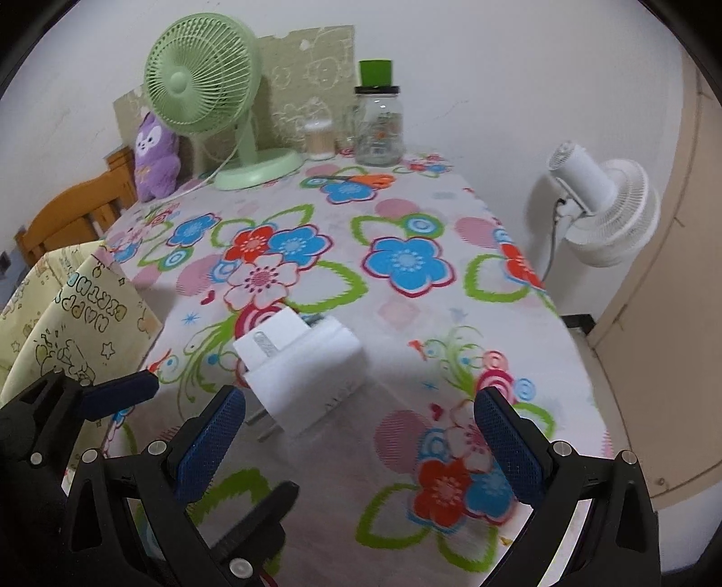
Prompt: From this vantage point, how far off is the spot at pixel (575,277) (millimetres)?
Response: about 792 millimetres

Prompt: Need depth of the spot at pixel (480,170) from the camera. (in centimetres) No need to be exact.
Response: about 55 centimetres

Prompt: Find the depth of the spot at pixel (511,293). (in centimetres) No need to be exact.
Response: about 21 centimetres

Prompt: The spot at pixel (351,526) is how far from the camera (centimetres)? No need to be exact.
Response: about 11 centimetres

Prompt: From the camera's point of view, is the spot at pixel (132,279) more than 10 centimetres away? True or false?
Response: true

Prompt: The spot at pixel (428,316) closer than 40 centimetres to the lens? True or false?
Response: true

